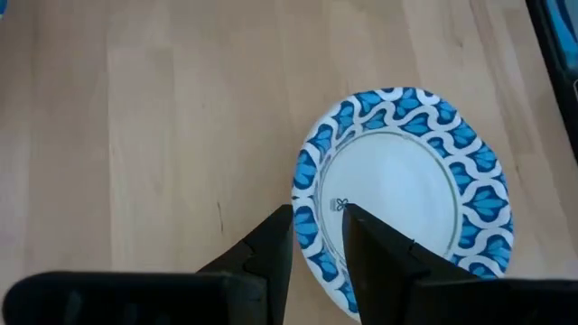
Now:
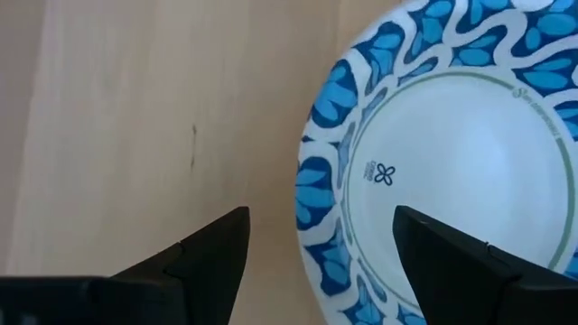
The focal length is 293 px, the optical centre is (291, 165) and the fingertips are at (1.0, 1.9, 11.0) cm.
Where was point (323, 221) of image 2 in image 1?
[315, 241]
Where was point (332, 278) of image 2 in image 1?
[327, 271]
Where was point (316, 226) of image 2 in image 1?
[311, 244]
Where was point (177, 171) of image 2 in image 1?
[213, 235]
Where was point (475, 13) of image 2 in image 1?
[366, 107]
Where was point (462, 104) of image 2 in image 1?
[377, 150]
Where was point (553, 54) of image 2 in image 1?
[414, 116]
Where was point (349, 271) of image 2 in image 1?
[335, 266]
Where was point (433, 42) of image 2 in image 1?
[349, 125]
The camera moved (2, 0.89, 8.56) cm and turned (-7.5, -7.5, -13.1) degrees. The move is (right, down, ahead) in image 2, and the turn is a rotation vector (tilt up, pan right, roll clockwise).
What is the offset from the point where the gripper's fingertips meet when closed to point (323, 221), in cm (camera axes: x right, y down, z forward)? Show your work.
Match in image 1: (315, 241)
Lens distortion: small
With the camera's turn undone = (315, 241) rotated by (7.5, 7.5, 13.1) degrees = (339, 210)
Shift in x = 339 - 323 = 16 px
Pixels from centre = 339 - 291 = 48 px
Depth = (focal length * move right - pixels from centre * move ahead) / shift = (293 * 2 - 48 * 8.56) / 16 = (586 - 410.88) / 16 = 175.12 / 16 = 10.9 cm
Right of the camera = (x - centre x) * depth / focal length = (323 - 291) * 10.9 / 293 = 1.2 cm
Down from the camera = (y - centre y) * depth / focal length = (221 - 165) * 10.9 / 293 = 2.1 cm
Offset = (right, down, depth) - fingertips = (1.2, 2.1, 10.9) - (1.0, 1.9, 11.0) = (0.2, 0.2, -0.1) cm
Between the fingers? yes
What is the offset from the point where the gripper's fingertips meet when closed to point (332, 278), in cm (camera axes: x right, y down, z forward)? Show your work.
Match in image 1: (327, 271)
Lens distortion: small
With the camera's turn undone = (327, 271) rotated by (7.5, 7.5, 13.1) degrees = (344, 241)
Shift in y = 241 - 278 = -37 px
Pixels from centre = 241 - 165 = 76 px
Depth = (focal length * move down - pixels from centre * move ahead) / shift = (293 * 0.89 - 76 * 8.56) / (-37) = (260.77 - 650.56) / (-37) = -389.79 / (-37) = 10.5 cm
Right of the camera = (x - centre x) * depth / focal length = (332 - 291) * 10.5 / 293 = 1.5 cm
Down from the camera = (y - centre y) * depth / focal length = (278 - 165) * 10.5 / 293 = 4.0 cm
Offset = (right, down, depth) - fingertips = (1.5, 4.0, 10.5) - (1.0, 1.9, 11.0) = (0.5, 2.1, -0.5) cm
Between the fingers? no
